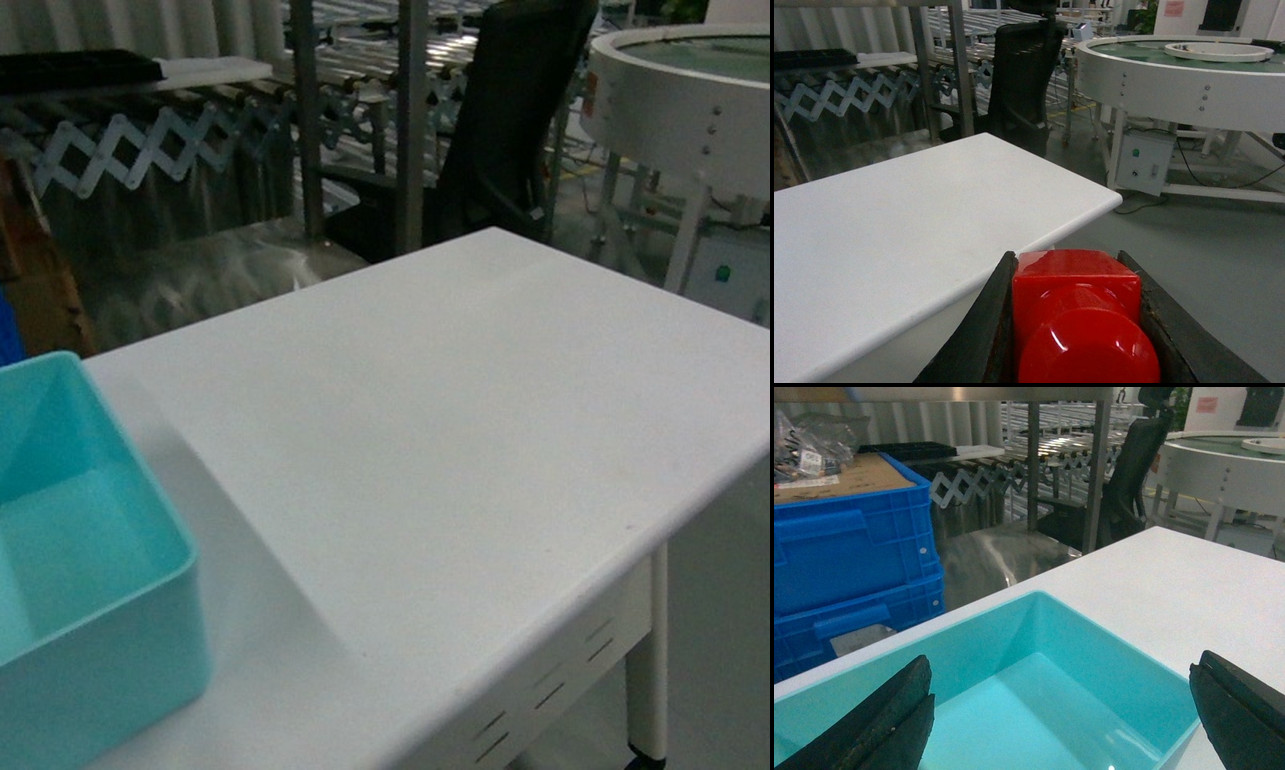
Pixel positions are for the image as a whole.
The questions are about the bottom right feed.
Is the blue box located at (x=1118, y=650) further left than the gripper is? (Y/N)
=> N
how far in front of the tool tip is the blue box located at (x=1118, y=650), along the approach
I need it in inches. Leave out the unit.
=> 7.2
